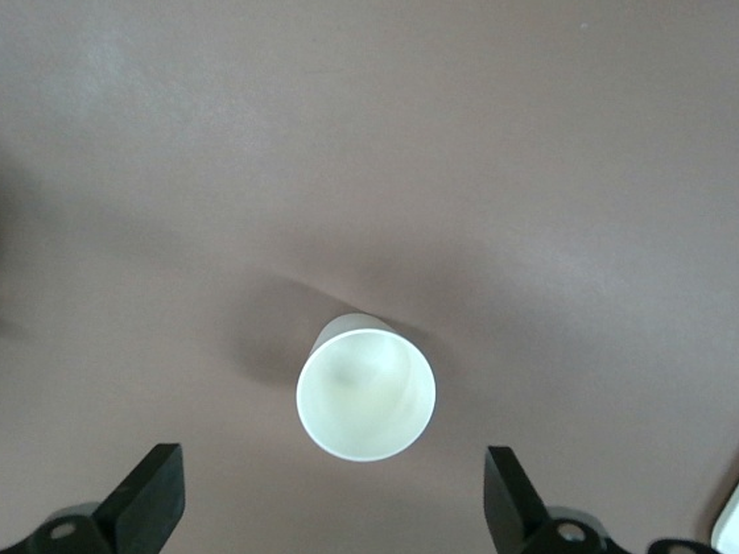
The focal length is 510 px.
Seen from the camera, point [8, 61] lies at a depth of thirty-one centimetres.
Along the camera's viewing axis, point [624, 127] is thirty-six centimetres out.
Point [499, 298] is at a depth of thirty-seven centimetres.
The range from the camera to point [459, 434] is thirty-eight centimetres.
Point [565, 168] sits thirty-six centimetres from the camera.
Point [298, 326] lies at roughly thirty-six centimetres from the camera.
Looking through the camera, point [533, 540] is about ten centimetres away.
